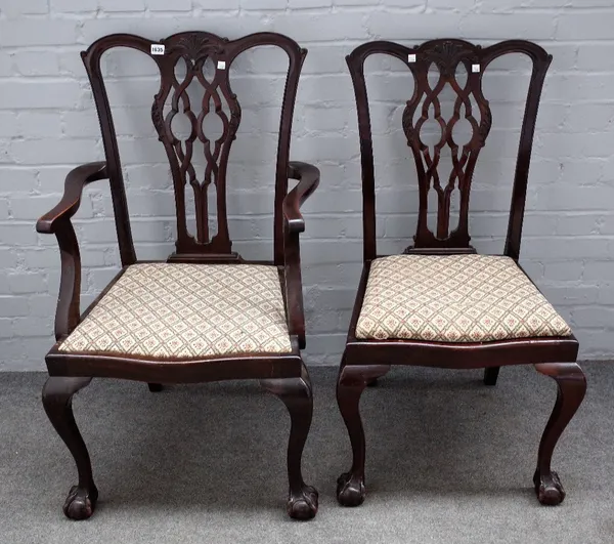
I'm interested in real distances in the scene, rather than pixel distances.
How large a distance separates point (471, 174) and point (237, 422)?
92 centimetres

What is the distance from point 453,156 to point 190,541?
113 cm

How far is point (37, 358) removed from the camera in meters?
2.46

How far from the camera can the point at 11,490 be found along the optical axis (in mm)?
1938

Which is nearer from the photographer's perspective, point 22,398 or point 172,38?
point 172,38

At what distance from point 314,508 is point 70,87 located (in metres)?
1.24

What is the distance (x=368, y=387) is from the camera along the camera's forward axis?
236 centimetres

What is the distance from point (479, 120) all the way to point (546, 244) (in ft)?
1.45

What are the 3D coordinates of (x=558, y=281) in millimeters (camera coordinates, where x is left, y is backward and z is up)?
(-749, -2381, -27)

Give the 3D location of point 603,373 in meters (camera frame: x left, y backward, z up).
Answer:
(-0.90, -2.42, -0.31)

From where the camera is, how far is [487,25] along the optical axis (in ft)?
6.77

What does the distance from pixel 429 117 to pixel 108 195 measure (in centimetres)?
91

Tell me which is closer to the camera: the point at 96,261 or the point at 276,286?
the point at 276,286

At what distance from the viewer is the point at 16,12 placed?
203cm

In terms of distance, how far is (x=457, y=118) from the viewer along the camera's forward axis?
2004mm

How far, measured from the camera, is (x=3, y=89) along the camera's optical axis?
6.91 ft

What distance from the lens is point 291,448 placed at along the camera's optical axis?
1.77 meters

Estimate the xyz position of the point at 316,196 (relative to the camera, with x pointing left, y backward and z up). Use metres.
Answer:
(-0.03, -2.25, 0.21)

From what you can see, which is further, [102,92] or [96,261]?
[96,261]

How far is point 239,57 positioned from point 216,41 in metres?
0.14

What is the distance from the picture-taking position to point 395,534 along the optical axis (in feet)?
5.87
